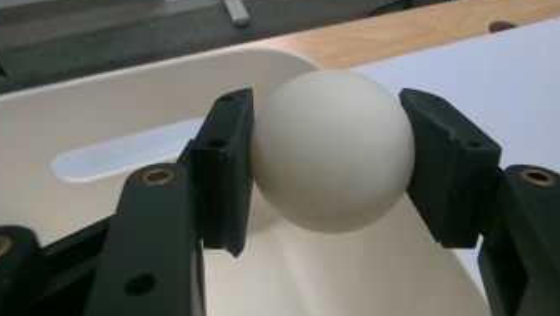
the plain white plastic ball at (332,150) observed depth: 9.1 cm
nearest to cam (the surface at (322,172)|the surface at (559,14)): the surface at (322,172)
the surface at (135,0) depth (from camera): 166.9 cm
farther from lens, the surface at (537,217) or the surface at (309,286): the surface at (309,286)
